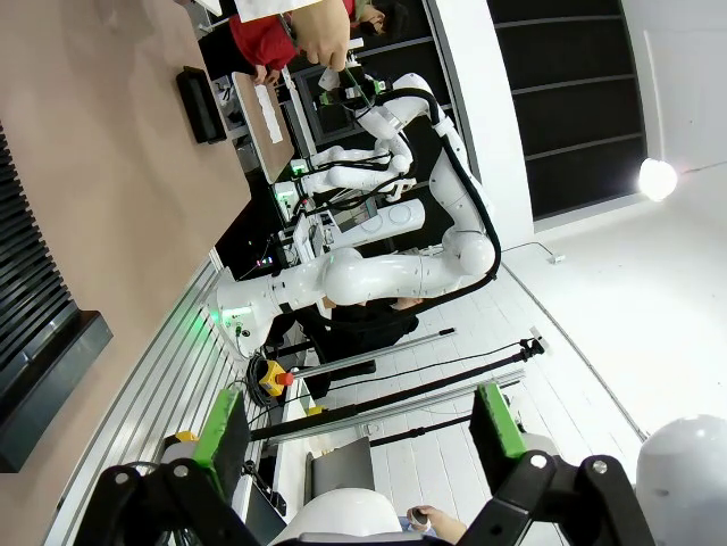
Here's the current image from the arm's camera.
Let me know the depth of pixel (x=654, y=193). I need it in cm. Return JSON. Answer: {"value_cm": 251.4}
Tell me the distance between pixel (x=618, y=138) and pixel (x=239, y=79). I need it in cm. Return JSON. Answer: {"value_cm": 528.4}
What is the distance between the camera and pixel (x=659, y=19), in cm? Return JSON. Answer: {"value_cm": 341.0}
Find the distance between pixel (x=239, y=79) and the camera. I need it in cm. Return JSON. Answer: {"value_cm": 182.1}
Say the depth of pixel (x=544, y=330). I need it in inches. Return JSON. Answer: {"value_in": 144.5}
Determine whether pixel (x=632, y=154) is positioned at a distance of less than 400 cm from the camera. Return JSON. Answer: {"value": false}
